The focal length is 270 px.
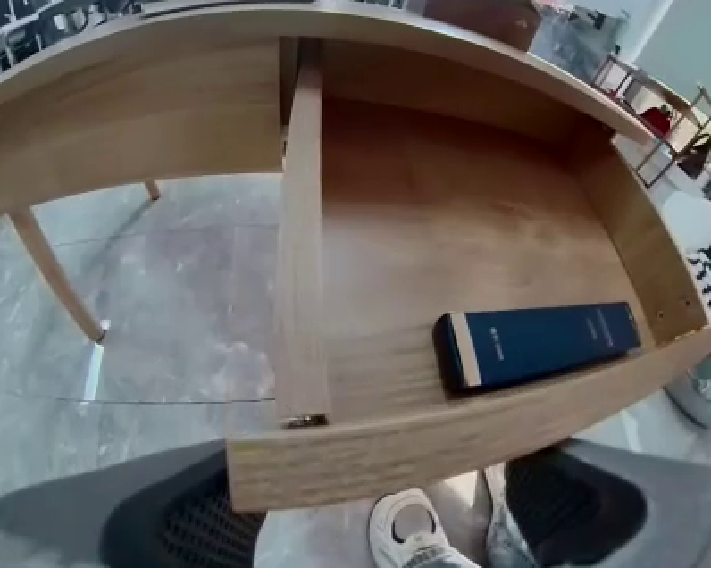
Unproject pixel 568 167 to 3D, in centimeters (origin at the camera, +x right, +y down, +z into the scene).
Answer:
(26.5, -15.3, 26.6)

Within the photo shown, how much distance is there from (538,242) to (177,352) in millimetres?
542

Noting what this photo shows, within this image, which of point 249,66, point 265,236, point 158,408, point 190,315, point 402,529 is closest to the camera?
point 249,66

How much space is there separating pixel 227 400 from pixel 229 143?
0.370 metres

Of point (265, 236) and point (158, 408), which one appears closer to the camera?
point (158, 408)

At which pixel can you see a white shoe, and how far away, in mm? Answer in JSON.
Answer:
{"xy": [411, 534], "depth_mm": 258}

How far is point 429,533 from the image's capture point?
25.8 centimetres

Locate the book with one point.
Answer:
(536,347)

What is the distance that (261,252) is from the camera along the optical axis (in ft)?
1.854

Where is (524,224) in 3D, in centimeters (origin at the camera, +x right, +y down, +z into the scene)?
(14.6, -5.4, 20.6)

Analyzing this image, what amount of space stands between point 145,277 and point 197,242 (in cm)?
13.5

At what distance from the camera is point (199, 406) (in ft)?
1.246

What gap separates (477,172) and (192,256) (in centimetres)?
56.4

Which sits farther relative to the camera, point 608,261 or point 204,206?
point 204,206

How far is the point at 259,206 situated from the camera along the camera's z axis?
647 millimetres

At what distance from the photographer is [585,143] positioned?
0.795ft

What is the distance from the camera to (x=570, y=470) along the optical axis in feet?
0.141

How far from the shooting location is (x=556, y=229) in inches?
8.38

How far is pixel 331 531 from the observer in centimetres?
29.9
